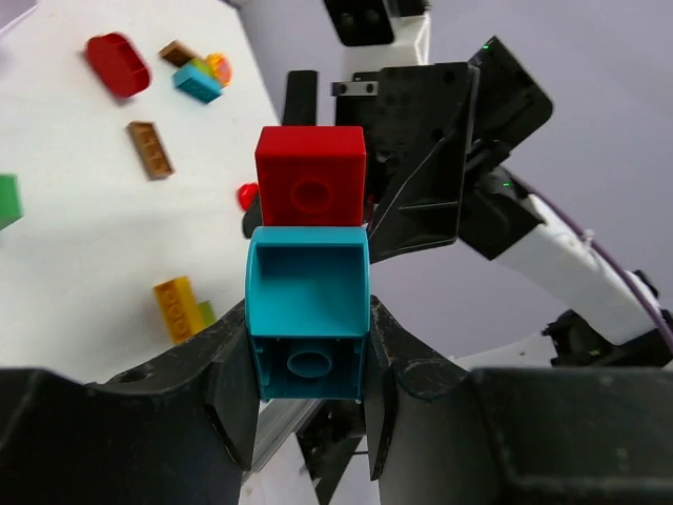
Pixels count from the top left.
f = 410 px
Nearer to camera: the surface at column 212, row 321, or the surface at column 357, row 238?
The surface at column 357, row 238
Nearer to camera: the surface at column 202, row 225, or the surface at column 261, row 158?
The surface at column 261, row 158
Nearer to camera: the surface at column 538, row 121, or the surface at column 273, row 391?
The surface at column 273, row 391
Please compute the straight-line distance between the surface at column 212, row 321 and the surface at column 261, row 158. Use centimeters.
35.7 cm
